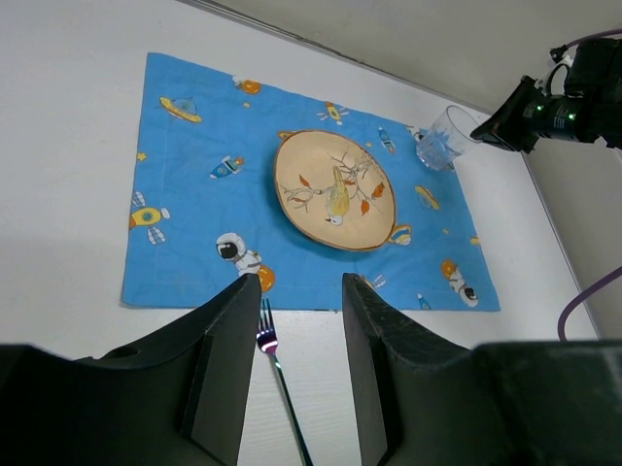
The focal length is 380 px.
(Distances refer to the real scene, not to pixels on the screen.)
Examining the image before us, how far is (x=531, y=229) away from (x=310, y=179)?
509 mm

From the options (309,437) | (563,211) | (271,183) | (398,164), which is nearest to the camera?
(309,437)

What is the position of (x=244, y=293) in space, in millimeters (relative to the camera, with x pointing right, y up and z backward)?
(-22, -17, -120)

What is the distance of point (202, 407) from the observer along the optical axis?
77 millimetres

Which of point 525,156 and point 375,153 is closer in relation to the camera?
point 375,153

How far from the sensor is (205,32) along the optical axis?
58.7cm

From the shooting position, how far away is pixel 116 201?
41.0cm

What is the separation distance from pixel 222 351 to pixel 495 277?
65.2 centimetres

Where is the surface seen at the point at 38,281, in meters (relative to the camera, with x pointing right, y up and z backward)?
(-0.253, -0.039, -0.346)

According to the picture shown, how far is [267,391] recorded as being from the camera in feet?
1.30

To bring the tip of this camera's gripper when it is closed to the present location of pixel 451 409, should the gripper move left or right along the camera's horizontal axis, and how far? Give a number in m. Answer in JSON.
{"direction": "right", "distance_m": 0.022}

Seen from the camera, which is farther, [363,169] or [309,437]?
[363,169]

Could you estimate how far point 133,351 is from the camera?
0.07m

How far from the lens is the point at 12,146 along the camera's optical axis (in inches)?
15.20

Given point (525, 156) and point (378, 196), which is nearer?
point (378, 196)

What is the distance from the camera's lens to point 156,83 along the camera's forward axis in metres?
0.50

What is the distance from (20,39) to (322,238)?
1.403 ft

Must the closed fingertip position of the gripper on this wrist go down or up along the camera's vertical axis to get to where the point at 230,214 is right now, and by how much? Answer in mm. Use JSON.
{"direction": "up", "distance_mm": 46}

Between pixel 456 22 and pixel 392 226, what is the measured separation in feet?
1.52

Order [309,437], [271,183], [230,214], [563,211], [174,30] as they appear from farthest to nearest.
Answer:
[563,211]
[174,30]
[271,183]
[230,214]
[309,437]

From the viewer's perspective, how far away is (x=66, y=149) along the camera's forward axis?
410mm

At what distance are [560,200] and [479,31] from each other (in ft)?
1.36

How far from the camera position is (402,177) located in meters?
0.65

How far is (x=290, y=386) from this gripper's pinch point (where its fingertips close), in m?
0.30

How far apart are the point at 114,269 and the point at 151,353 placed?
1.156 ft

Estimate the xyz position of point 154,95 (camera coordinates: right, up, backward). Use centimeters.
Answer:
(-20.8, 18.6, -49.1)

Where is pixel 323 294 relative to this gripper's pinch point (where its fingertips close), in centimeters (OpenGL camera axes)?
(1.8, -5.4, -32.8)
